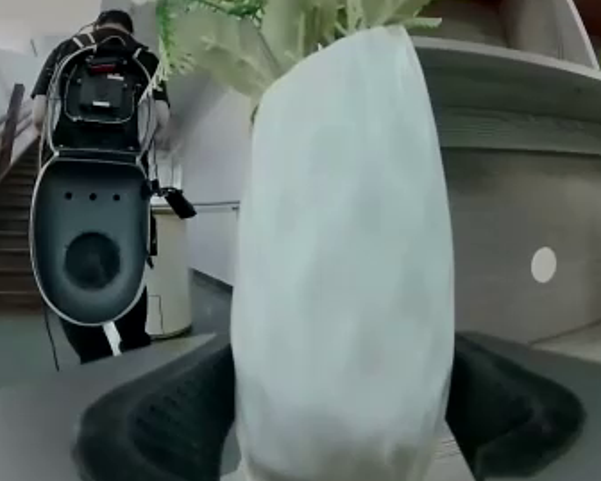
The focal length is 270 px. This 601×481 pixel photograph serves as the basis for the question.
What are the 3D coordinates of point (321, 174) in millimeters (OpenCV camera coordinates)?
(5, -15, 61)

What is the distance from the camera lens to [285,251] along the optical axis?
0.207 feet

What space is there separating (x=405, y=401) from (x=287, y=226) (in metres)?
0.053

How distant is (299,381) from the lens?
0.062 meters

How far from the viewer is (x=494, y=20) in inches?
11.40

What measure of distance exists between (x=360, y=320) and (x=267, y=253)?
27 millimetres

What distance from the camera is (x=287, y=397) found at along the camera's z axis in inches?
2.48

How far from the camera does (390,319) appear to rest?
6.2 centimetres

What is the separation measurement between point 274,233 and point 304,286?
0.014m

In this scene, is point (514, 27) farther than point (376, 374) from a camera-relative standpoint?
Yes

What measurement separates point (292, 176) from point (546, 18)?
454mm

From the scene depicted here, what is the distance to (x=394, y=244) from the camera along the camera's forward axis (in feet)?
0.201

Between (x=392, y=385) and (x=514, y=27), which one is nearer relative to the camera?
(x=392, y=385)

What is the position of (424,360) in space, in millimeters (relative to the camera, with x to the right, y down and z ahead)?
(31, 32, 63)

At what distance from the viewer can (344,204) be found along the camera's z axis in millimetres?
61

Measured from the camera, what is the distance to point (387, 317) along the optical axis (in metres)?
0.061

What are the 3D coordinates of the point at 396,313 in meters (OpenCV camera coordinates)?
(0.022, 0.018, 0.062)

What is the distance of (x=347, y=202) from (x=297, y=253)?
16 millimetres

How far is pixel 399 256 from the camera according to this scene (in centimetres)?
6.2

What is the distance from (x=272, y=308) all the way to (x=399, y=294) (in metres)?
0.030
